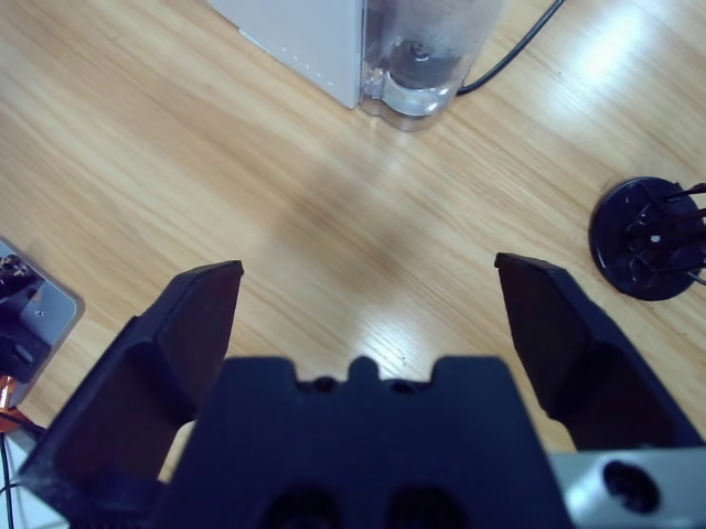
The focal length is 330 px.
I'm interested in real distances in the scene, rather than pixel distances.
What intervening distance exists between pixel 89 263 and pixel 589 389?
1.150 feet

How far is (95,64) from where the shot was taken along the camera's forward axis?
28.4cm

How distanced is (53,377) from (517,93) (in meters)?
0.48

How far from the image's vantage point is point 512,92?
296 millimetres

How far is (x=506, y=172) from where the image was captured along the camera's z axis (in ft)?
0.96

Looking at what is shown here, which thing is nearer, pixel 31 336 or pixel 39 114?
pixel 31 336

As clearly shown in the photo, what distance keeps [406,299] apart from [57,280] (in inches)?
11.76

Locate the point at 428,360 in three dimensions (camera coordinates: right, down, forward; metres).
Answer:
(0.057, 0.070, 0.282)

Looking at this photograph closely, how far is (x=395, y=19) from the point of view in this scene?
0.599 feet

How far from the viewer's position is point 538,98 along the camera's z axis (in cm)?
29.6

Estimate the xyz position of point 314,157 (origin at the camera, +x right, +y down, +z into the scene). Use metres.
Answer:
(-0.042, -0.108, 0.288)

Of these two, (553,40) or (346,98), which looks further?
(553,40)

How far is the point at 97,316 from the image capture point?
0.901 ft

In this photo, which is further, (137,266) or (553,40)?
(553,40)

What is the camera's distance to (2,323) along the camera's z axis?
24.6 centimetres

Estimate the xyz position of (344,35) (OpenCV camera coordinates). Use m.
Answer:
(-0.011, -0.155, 0.206)

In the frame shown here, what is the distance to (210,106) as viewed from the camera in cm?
28.7

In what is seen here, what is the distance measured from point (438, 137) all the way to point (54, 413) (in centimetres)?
40.8

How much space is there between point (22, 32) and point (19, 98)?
0.07 m

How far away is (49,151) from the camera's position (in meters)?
0.28

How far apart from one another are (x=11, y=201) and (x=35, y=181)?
28 mm
